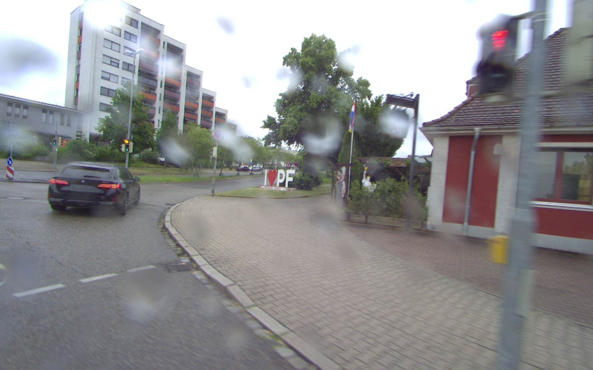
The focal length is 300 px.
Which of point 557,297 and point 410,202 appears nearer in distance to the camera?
point 557,297

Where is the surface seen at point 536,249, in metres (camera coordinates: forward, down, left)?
(2.21, 0.39, -1.73)

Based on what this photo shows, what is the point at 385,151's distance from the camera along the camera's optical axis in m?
19.4

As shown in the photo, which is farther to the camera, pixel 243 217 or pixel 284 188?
pixel 284 188

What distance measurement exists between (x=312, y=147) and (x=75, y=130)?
1708 inches

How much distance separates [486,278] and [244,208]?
10.1 metres

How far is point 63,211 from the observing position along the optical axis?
30.0ft

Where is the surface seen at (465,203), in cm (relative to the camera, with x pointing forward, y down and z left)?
(959, 29, -528)

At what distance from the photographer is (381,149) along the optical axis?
19322 mm

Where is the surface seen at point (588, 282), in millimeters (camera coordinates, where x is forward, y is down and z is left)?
(5533, 1562, -5283)

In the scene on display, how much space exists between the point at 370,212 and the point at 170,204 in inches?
367

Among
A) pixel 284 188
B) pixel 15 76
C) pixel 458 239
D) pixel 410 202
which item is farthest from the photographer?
pixel 284 188

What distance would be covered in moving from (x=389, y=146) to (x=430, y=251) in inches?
516

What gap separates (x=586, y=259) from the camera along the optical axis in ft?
25.0

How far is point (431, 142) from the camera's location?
1164 cm

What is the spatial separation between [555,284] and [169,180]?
95.8 ft

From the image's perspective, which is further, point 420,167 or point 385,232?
point 420,167

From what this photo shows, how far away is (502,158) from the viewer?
911 cm

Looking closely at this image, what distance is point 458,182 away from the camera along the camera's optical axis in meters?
9.74

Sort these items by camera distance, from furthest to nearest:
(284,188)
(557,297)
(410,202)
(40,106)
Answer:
1. (40,106)
2. (284,188)
3. (410,202)
4. (557,297)

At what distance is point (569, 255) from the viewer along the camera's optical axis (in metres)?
7.77

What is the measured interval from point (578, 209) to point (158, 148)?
48.8 m

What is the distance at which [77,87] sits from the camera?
179ft
